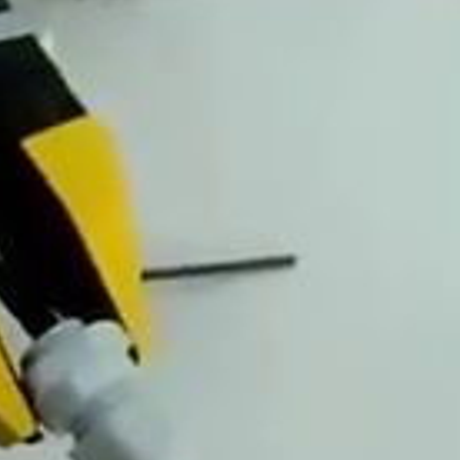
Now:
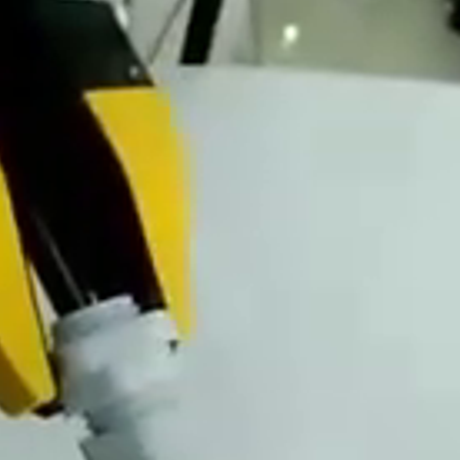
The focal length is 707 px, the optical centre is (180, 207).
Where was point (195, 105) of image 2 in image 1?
[129, 34]
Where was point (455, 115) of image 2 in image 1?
[386, 7]
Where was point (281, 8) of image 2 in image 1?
out of view
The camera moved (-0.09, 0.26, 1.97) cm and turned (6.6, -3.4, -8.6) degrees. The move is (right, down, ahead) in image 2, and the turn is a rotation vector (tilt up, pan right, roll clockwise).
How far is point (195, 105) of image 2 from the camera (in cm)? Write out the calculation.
Match in image 1: (129, 34)
Lens distortion: too large to triangulate
Depth ~ 58.2 cm
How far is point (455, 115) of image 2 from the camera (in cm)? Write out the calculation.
Match in image 1: (386, 7)
Lens distortion: too large to triangulate
Depth ~ 70.6 cm
